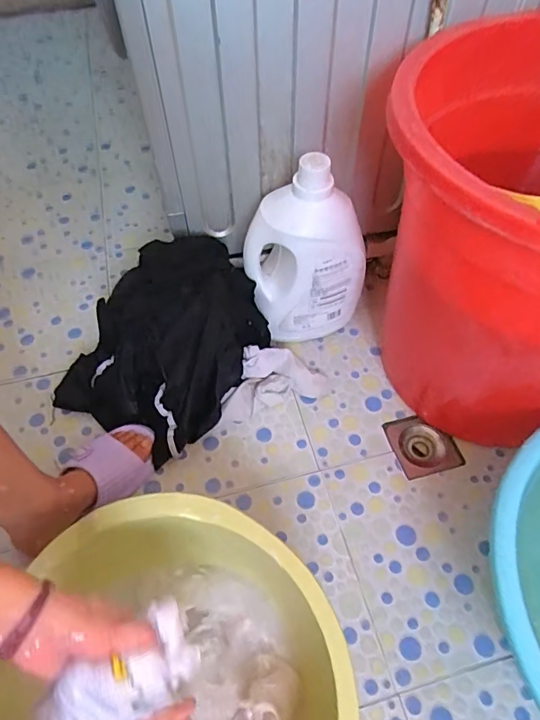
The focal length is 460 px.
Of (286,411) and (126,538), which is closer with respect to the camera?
(126,538)

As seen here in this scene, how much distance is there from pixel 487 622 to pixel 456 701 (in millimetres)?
104

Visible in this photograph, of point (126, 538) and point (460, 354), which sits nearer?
point (126, 538)

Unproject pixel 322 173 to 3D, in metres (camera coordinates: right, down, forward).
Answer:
(0.074, -0.261, 0.647)

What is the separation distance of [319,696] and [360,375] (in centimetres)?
47.8

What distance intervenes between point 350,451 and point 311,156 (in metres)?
0.454

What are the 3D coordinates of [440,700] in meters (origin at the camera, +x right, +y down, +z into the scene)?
(0.208, 0.416, 0.567)

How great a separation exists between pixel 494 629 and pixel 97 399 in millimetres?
670

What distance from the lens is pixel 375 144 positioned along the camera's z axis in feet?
2.533

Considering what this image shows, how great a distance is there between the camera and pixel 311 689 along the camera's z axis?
1.787ft

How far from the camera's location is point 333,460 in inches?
29.60

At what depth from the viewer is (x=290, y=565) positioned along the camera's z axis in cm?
51.2

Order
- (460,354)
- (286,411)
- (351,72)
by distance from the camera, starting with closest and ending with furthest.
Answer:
(460,354) < (351,72) < (286,411)

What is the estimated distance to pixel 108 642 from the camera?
14.89 inches

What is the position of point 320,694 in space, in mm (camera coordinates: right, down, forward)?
(59, 391, 542)

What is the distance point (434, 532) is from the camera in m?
0.680

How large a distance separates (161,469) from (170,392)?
0.426 ft

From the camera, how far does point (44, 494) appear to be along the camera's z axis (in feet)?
1.977

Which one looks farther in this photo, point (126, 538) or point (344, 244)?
point (344, 244)

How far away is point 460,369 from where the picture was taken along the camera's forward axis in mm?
613

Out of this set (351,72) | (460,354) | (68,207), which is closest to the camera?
(460,354)

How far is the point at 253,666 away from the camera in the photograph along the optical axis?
1.792 feet

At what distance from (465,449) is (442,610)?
0.248 metres
